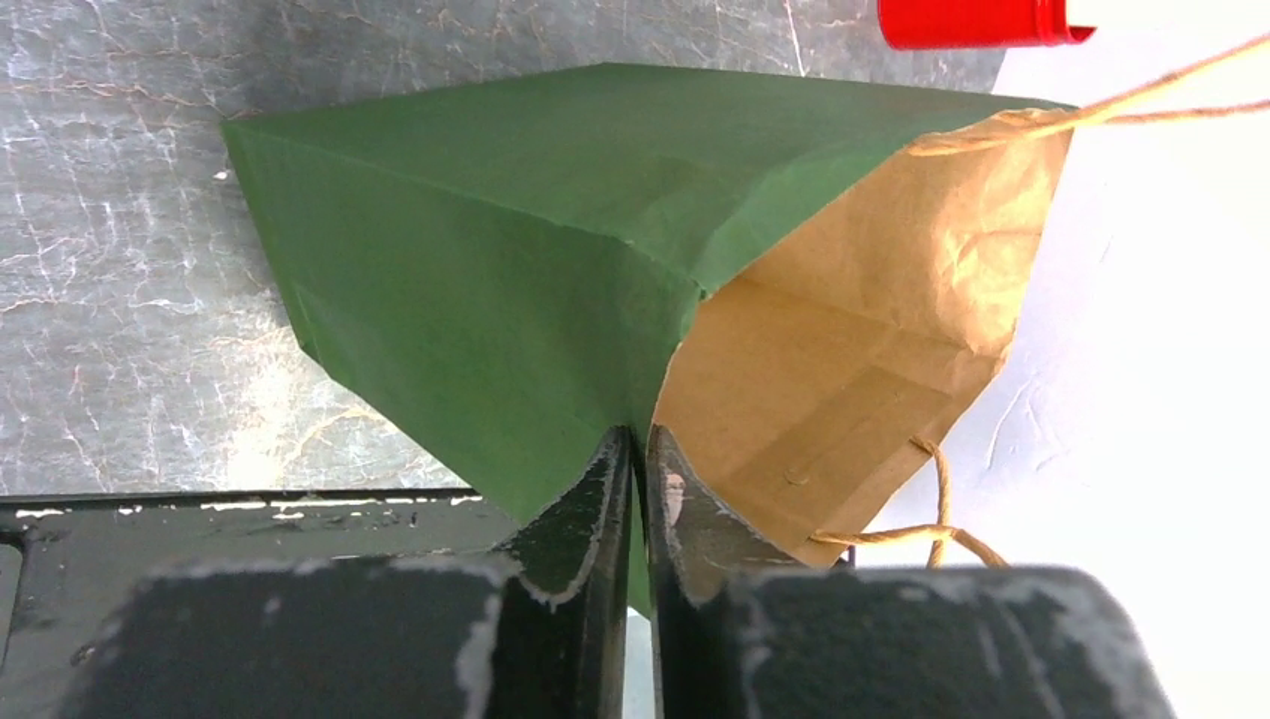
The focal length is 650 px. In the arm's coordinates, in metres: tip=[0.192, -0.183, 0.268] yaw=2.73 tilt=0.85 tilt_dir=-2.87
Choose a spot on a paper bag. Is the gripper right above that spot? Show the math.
Paper bag: pixel (593, 247)
Where the gripper would land: (567, 404)
Gap right in the picture ~ -0.005 m, ignoring height (the point only appears right of the landing spot because of the viewpoint)
Gap up in the picture ~ 0.045 m
Picture right, in the arm's axes = (cos(yaw), sin(yaw)) = (cos(2.73), sin(2.73)) = (-0.916, 0.400)
Picture up, in the arm's axes = (-sin(yaw), cos(yaw)) = (-0.400, -0.916)
Move = gap right * picture right + gap up * picture up = -0.005 * (-0.916, 0.400) + 0.045 * (-0.400, -0.916) = (-0.013, -0.043) m
New position = tip + move = (0.192, -0.183) + (-0.013, -0.043) = (0.179, -0.226) m
Distance to move = sqrt((-0.013)**2 + (-0.043)**2) = 0.045 m
Lined up (within 0.02 m)? 0.045 >= 0.02, so no
